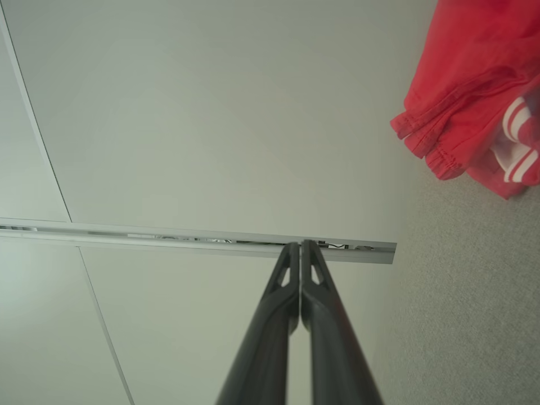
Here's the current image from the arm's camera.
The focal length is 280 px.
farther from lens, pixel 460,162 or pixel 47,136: Pixel 47,136
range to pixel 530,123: 147 mm
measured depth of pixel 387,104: 639 mm
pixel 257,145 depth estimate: 723 mm
